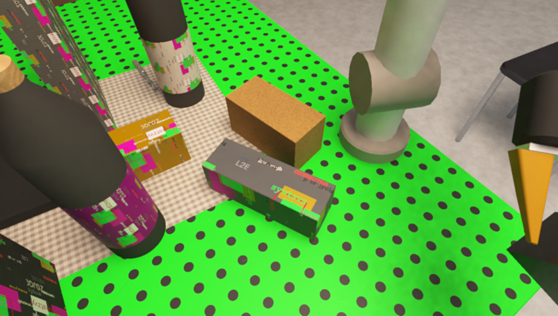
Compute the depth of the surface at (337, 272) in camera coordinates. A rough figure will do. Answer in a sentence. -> The camera is 18 inches from the surface at (337, 272).
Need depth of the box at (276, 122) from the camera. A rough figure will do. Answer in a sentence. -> The box at (276, 122) sits about 20 inches away.
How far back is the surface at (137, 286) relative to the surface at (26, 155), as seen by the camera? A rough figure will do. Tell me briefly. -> 7 inches farther.
